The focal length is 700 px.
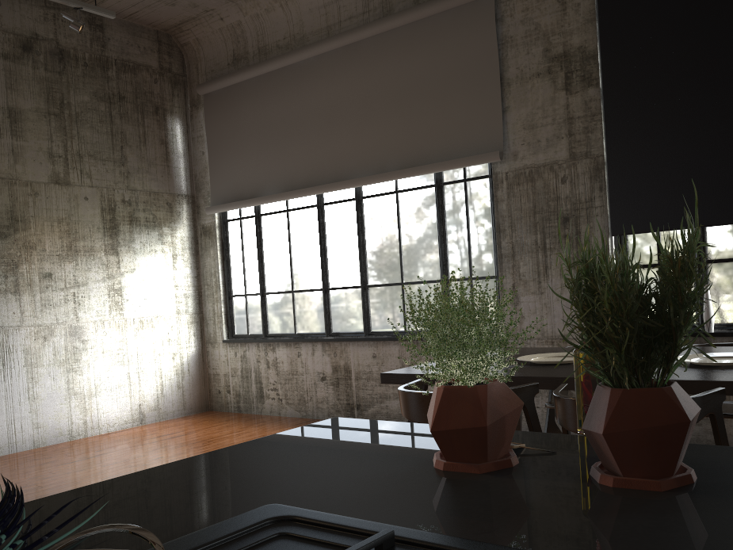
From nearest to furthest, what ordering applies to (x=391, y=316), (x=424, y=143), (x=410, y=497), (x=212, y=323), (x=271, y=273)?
(x=410, y=497) < (x=424, y=143) < (x=391, y=316) < (x=271, y=273) < (x=212, y=323)

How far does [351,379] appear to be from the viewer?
8.29 meters

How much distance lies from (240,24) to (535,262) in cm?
510

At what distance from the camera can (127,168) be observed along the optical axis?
30.1 feet

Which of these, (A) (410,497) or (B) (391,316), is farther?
(B) (391,316)

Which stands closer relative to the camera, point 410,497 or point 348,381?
point 410,497

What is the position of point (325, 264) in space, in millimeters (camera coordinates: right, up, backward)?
(-504, 129, -8632)

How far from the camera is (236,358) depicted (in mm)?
9545

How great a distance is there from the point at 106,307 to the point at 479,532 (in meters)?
8.75

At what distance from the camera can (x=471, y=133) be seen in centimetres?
719

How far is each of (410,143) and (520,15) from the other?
1673 mm

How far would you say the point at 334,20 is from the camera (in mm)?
8345

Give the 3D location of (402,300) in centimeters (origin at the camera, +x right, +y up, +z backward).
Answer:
(40, -29, -794)

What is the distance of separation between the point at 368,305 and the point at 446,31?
3113 millimetres

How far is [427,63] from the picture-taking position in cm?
750

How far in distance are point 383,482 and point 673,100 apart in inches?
236

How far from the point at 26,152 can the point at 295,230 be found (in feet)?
10.5

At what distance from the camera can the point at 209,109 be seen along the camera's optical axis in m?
9.68

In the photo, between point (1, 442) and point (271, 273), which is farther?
point (271, 273)

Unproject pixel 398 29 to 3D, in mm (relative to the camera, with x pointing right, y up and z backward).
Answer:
(354, 2655, -7721)

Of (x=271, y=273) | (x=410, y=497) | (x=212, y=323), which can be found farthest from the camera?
(x=212, y=323)

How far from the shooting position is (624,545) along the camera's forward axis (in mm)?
652

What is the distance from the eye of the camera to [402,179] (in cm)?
791
